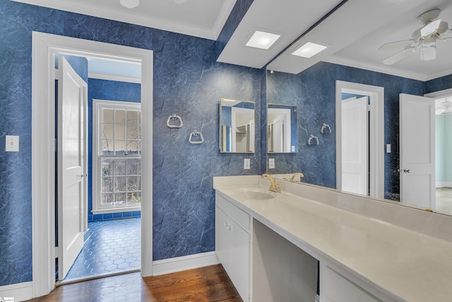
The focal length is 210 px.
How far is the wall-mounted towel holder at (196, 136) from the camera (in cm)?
218.2
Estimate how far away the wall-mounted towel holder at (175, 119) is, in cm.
209.1
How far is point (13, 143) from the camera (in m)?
1.68
